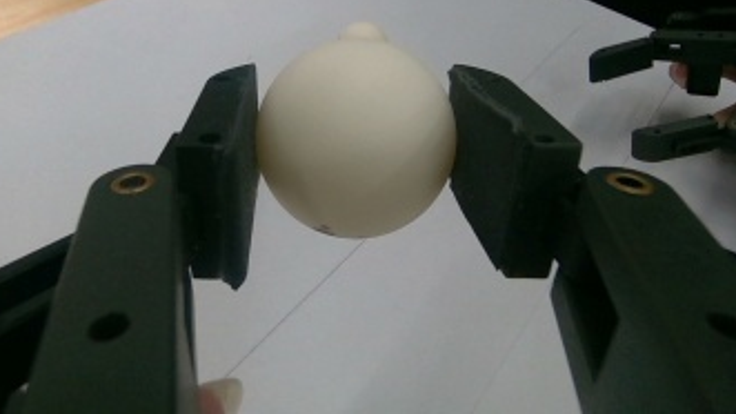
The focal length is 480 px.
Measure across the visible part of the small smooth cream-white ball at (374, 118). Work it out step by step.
Actual size: about 4.3 cm
Edge pixels: (285, 208), (425, 68)
Apparent size = sqrt((425 - 285)^2 + (208 - 68)^2) = 198 px
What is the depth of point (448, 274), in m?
0.263
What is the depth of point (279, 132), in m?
0.100
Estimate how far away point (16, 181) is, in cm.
27.0
